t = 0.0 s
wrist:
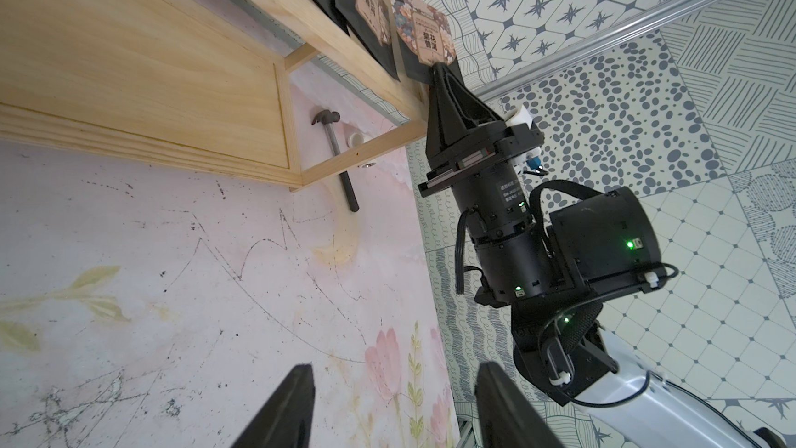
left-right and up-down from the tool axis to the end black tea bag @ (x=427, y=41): 1.2 inches right, 3.4 inches up
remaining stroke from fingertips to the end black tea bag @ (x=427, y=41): 10.1 inches
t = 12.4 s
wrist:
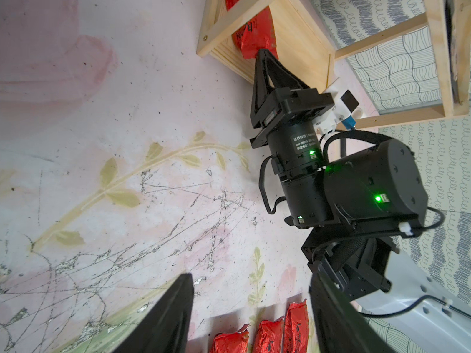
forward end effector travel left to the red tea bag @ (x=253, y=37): 8.9 inches
